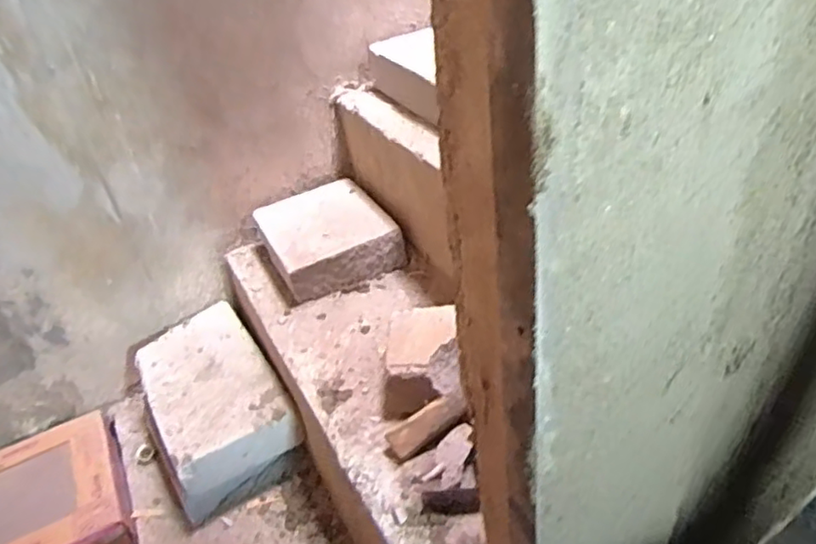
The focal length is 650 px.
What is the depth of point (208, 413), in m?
1.075
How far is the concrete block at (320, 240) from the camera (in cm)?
116.4
